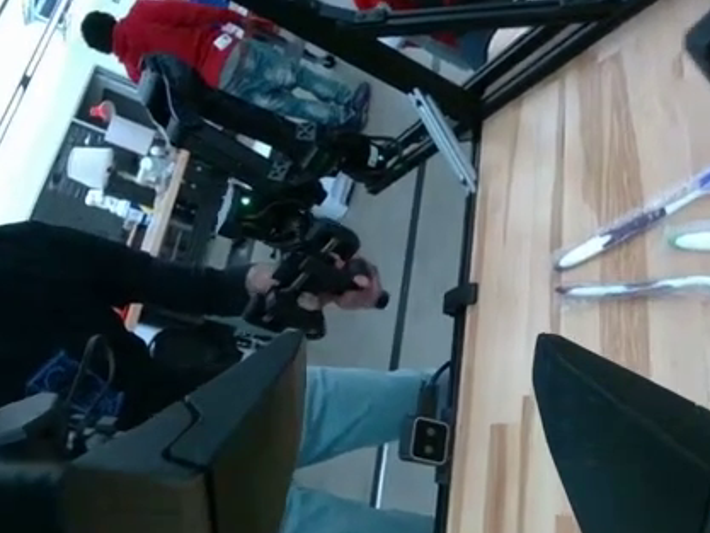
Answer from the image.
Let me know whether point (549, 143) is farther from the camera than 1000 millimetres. no
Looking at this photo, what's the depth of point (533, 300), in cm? 55.2 centimetres
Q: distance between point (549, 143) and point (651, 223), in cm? 18.2 centimetres
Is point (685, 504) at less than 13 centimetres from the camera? yes
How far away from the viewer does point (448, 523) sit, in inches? 22.0 inches
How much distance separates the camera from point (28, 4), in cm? 425.2 centimetres
